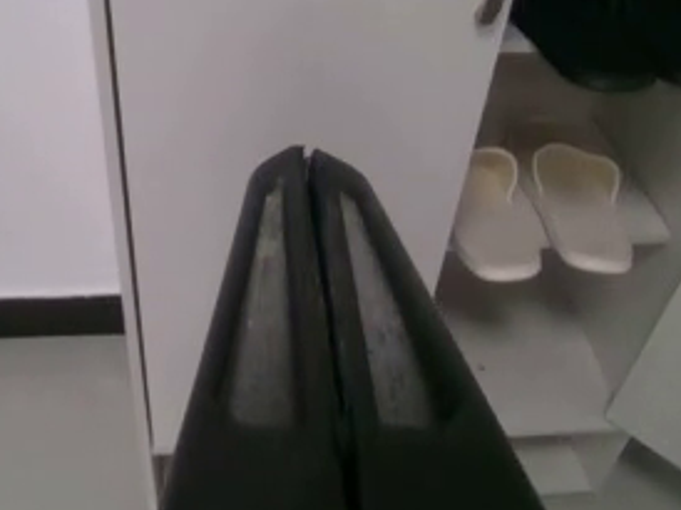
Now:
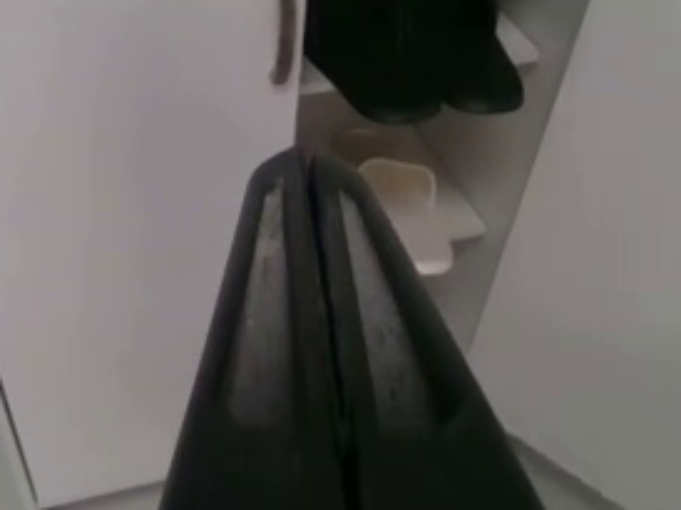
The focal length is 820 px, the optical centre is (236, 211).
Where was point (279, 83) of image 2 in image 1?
[485, 24]
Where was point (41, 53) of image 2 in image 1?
out of view
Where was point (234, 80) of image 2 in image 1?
[438, 17]
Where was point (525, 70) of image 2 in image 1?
out of view
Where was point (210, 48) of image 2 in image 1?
out of view
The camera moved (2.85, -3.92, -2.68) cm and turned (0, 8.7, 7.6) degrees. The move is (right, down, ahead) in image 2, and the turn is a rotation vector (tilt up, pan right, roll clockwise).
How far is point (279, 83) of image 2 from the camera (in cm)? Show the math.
In image 1: (485, 24)
Lens distortion: small
Without the rotation = (485, 24) rotated by (0, -8.7, -7.6) degrees = (329, 8)
Parallax in y = 8 - 83 = -75 px
Pixels from centre = 8 - 211 = -203 px
Depth = (focal length * move down - pixels from centre * move ahead) / parallax = (820 * (-3.92) - (-203) * (-2.68)) / (-75) = (-3214.4 - 544.04) / (-75) = -3758.44 / (-75) = 50.1 cm
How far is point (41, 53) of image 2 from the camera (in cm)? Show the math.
In image 1: out of view, so can't triangulate
Depth by eye: about 44.0 cm
